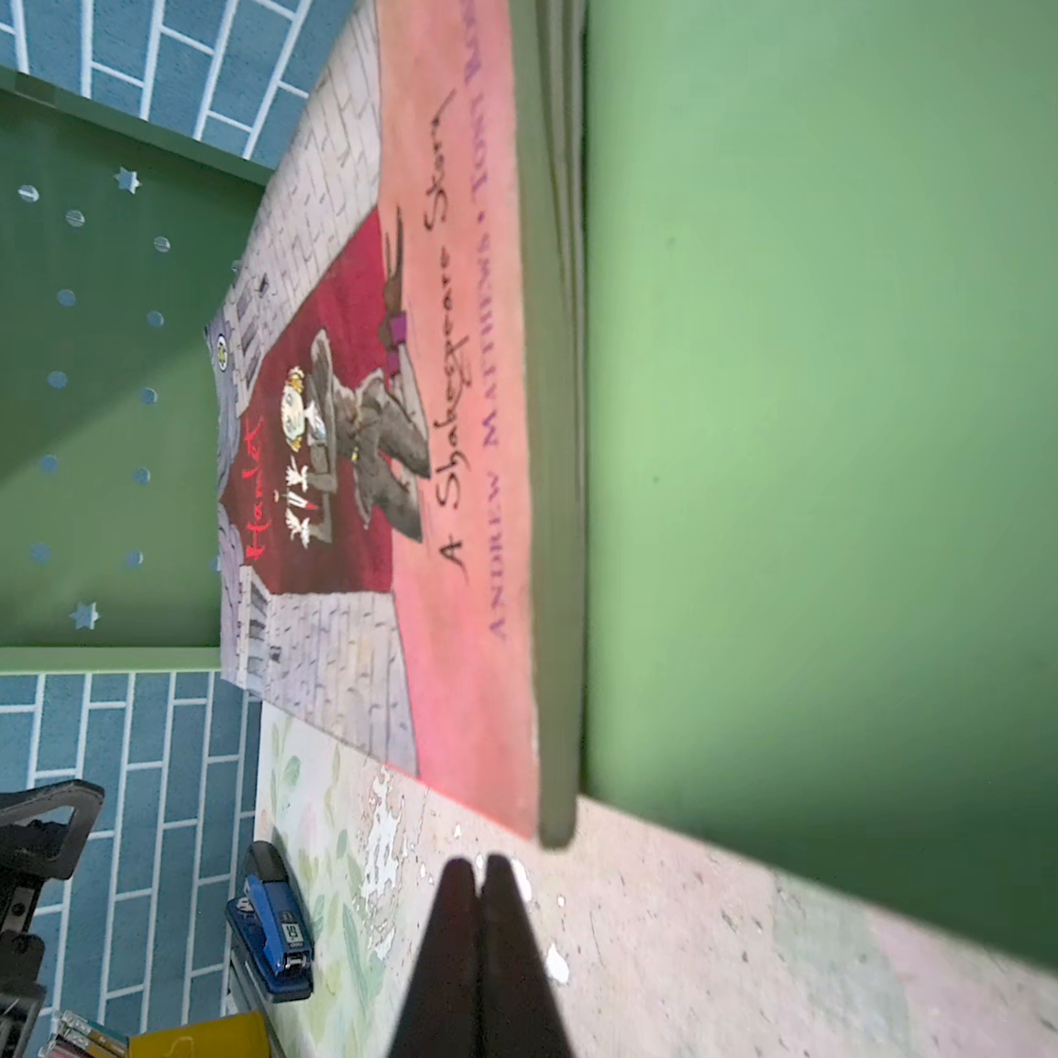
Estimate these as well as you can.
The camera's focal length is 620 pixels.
Input: Can you estimate how long the blue stapler is? Roughly is fine.
Output: 6 inches
Input: Need depth of the blue stapler from the camera. Roughly is fine.
Output: 20 inches
